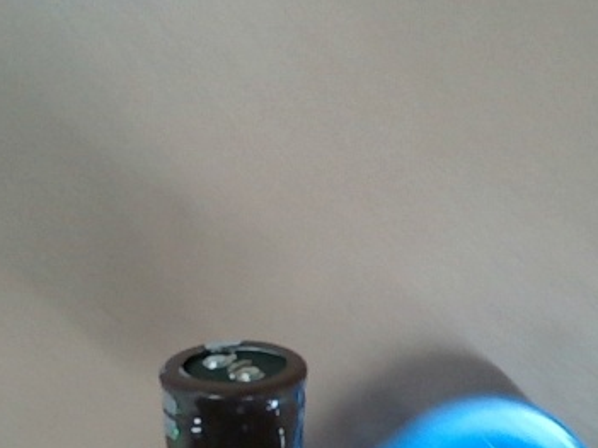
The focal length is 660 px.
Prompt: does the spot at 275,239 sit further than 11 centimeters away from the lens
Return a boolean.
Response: True

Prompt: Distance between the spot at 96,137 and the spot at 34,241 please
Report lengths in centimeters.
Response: Around 4.5 centimeters.

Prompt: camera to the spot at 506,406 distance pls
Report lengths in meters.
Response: The depth is 0.221 meters.

